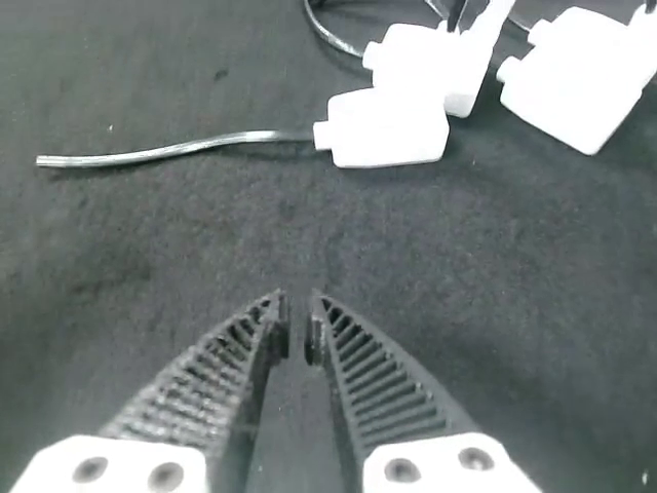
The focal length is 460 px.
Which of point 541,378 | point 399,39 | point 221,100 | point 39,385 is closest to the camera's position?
point 541,378

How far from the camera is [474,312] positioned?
16.7 cm

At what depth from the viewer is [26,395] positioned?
0.175m

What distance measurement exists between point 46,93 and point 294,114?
5.37 inches

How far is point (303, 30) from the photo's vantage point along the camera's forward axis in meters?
0.240

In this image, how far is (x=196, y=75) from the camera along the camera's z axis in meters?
0.236

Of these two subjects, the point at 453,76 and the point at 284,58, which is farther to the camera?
the point at 284,58

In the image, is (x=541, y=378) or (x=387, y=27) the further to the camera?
(x=387, y=27)

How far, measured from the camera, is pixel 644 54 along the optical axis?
174 millimetres

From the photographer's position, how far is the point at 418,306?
17.0 centimetres

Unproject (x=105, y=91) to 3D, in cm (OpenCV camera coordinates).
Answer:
(-11.2, -7.6, 24.0)

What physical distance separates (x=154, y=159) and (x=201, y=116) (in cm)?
3.1

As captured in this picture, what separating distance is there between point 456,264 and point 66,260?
160 millimetres

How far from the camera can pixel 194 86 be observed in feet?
0.764

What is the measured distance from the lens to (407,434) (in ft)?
0.273

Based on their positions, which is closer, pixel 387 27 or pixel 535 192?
pixel 535 192

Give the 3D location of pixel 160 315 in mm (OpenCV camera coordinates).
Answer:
(-63, 30, 182)

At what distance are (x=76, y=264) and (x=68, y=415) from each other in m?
0.061

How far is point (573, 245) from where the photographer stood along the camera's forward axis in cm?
17.2

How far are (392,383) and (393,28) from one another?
16.6 cm

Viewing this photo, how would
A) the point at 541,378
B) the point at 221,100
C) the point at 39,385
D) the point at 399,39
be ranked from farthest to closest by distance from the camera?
the point at 221,100
the point at 399,39
the point at 39,385
the point at 541,378

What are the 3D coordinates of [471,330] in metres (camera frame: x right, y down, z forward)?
(0.052, 0.032, 0.164)

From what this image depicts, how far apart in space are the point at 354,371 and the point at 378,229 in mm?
95
